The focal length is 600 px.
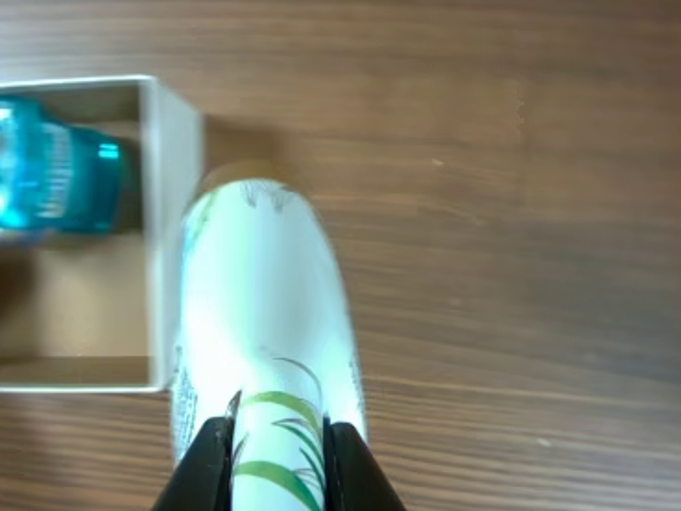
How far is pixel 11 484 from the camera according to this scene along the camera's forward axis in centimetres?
45.1

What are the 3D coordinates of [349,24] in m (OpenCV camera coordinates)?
(0.006, -0.170, 0.434)

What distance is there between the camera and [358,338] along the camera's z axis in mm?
437

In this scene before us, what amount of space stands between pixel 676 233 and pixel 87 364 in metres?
0.422

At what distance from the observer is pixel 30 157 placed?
33.1cm

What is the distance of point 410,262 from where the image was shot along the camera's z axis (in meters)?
0.435

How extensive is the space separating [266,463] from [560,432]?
39.8cm

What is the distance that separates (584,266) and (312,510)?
39.3 cm

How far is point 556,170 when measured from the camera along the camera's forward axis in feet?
1.407

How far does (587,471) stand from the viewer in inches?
16.99

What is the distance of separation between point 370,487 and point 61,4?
1.605 feet

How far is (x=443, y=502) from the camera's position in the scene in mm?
436

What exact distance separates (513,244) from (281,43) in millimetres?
223

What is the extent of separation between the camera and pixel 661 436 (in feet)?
1.407

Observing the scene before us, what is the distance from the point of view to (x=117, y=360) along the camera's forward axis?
0.436 m

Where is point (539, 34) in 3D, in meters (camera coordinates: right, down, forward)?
(0.141, -0.157, 0.428)

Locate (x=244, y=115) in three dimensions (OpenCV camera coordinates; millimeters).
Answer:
(-72, -105, 439)

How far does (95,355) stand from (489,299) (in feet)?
0.968
